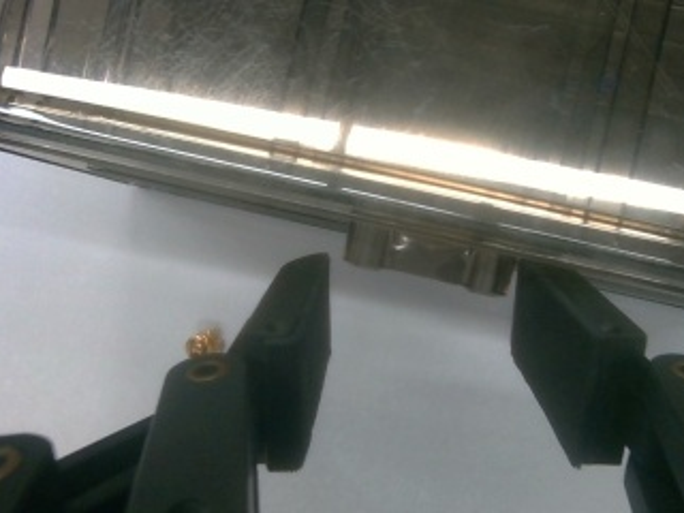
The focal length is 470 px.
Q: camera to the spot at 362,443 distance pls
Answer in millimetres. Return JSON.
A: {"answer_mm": 189}
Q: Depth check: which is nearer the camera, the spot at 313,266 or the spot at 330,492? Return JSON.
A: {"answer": "spot at 313,266"}
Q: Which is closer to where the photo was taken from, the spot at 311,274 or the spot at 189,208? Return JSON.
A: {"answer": "spot at 311,274"}
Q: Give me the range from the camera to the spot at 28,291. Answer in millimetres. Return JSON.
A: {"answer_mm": 205}
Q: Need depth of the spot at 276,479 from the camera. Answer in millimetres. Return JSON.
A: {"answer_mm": 194}
